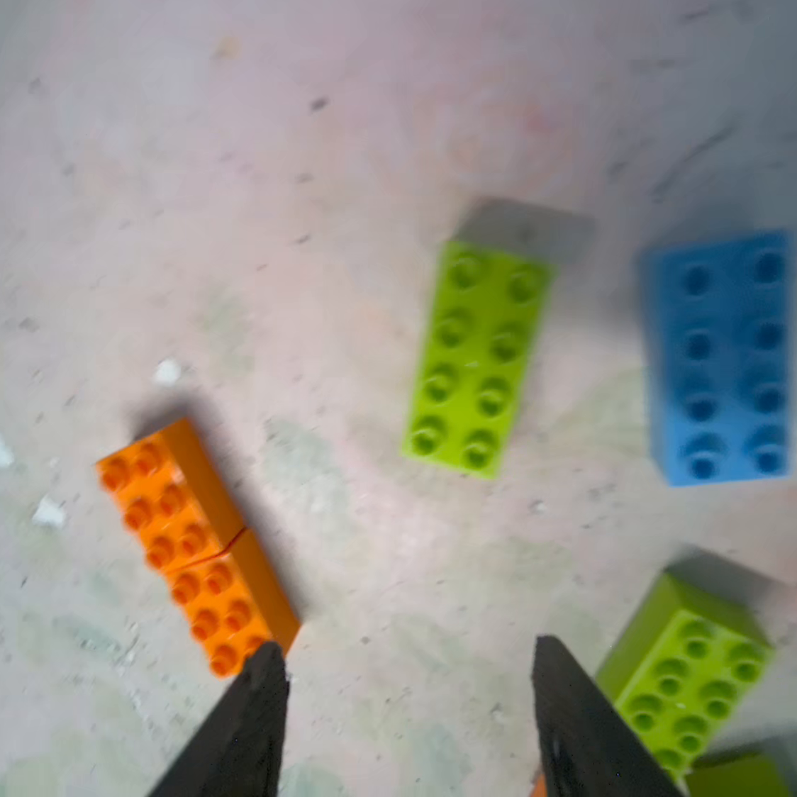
the lime brick seen at (492,287) distance (gripper tips) ... 9.0 cm
gripper tip distance to the orange brick seen at (227,591) ... 11.2 cm
